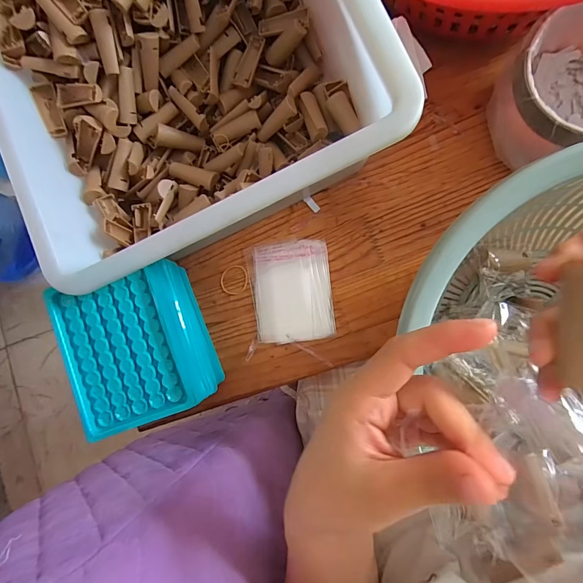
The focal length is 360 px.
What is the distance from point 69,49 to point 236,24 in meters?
0.154

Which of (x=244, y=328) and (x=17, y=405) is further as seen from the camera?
(x=17, y=405)

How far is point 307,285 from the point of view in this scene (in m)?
0.380

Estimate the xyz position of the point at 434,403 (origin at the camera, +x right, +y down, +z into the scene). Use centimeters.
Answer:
(6.1, 4.8, 15.5)

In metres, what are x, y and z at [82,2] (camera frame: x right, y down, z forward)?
(-0.179, -0.247, 0.309)

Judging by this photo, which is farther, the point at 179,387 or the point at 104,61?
the point at 104,61

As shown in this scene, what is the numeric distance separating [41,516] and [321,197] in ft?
1.200

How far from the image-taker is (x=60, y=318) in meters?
0.299

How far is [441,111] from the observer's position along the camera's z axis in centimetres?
36.5

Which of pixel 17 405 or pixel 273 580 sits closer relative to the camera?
pixel 273 580

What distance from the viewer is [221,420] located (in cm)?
44.0

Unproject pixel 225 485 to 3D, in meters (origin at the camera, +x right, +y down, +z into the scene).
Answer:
(-0.054, 0.158, 0.295)

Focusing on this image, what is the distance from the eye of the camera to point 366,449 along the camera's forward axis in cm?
15.9

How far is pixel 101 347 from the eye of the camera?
29.6 centimetres

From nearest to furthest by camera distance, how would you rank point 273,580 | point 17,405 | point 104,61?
1. point 273,580
2. point 104,61
3. point 17,405

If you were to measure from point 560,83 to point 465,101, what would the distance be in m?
0.078

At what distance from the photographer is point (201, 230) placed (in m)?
0.277

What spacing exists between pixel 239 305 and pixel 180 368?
0.118 metres

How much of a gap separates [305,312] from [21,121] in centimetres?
31.1

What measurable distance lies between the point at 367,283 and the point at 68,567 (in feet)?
1.008

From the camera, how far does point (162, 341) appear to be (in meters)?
0.292

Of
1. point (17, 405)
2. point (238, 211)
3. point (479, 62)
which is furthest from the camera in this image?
point (17, 405)

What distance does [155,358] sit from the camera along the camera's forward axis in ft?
0.956
